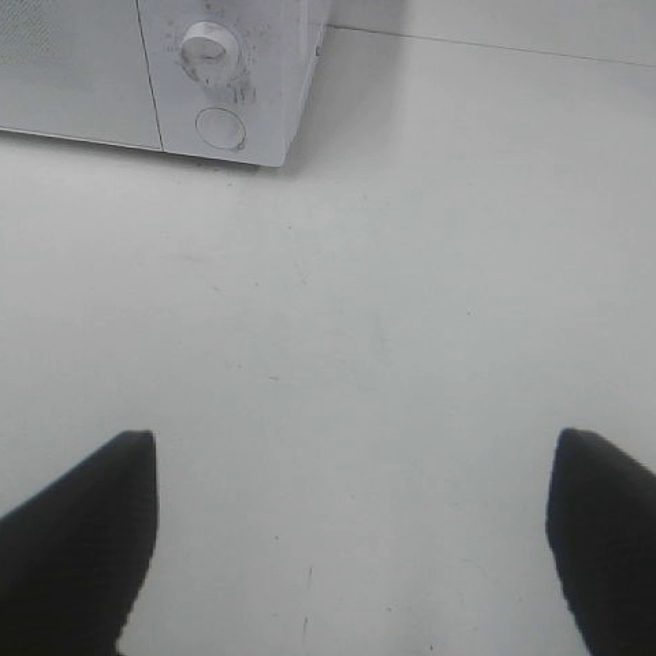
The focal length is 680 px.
narrower than 1 centimeter, the round button @ (222, 129)? Format: JSON
Answer: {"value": false}
Estimate the distance between the camera and the microwave. [centimetres] Format: JSON
Answer: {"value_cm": 44.5}
Let me know the depth of the round button @ (222, 129). [centimetres] Format: JSON
Answer: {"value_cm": 49.5}
